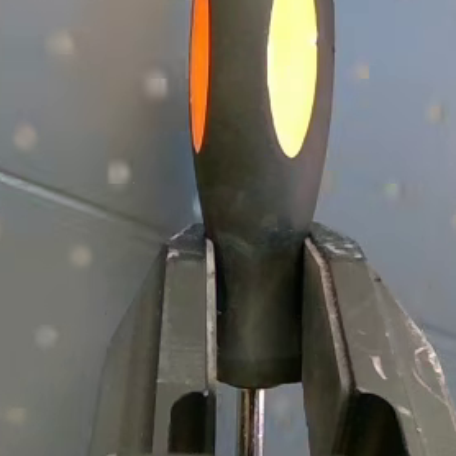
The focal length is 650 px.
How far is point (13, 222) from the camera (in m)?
0.164
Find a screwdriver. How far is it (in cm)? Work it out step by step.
Pixel: (264, 13)
Opposite edges: (197, 176), (320, 176)
Apparent size = 320 - 197 = 123 px
Physical size: about 2.2 cm
Depth = focal length * physical size / apparent size = 650 * 2.2 / 123 = 11.6 cm
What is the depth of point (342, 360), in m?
0.087
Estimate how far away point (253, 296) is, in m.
0.115
